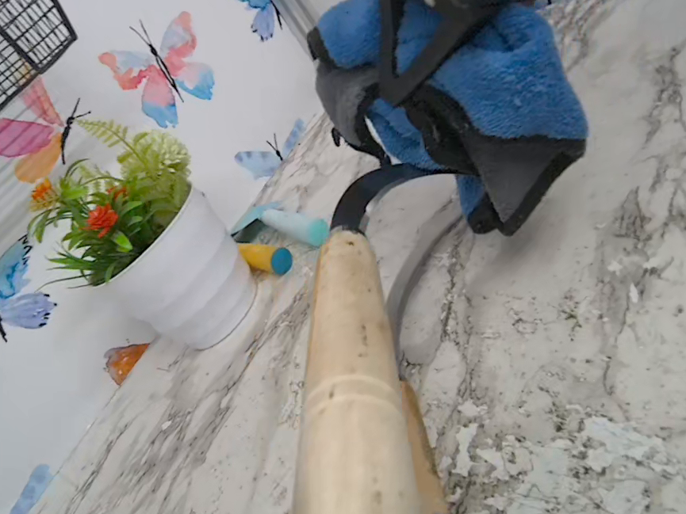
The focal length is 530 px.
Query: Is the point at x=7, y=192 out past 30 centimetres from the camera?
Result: yes
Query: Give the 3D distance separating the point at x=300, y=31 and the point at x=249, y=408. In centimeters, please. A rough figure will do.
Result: Best guess: 58 centimetres.
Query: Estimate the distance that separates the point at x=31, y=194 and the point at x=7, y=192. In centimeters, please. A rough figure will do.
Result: About 2 centimetres.
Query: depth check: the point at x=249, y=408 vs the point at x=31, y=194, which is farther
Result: The point at x=31, y=194, I'd say.
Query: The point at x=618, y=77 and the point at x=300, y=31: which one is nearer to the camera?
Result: Looks like the point at x=618, y=77.
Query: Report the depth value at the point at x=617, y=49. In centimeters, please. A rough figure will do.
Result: Looks like 44 centimetres.
